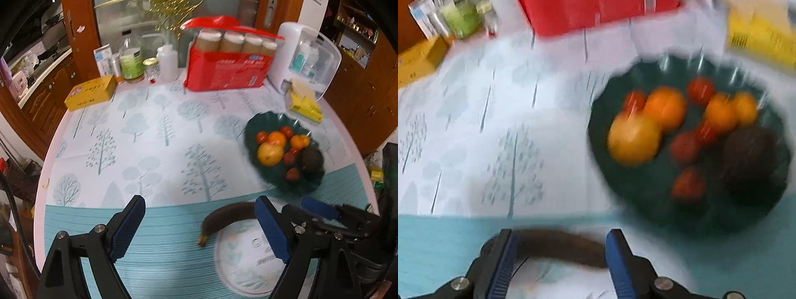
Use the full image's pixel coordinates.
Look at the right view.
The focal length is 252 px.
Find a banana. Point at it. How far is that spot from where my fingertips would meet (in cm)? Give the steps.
Where the fingertips would meet: pixel (562, 238), depth ≈ 12.9 cm
Banana: pixel (560, 243), depth ≈ 21.9 cm
Ahead = object depth − fingertip depth = 21.9 − 12.9 = 9.0 cm
Right of the fingertips ≈ -0.2 cm
Down from the fingertips ≈ 3.0 cm
Distance = √(ahead² + right² + down²) = √(9.0² + (-0.2)² + 3.0²) = 9.5 cm
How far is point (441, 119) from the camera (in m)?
0.402
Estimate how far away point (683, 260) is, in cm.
20.7
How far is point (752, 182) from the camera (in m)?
0.185
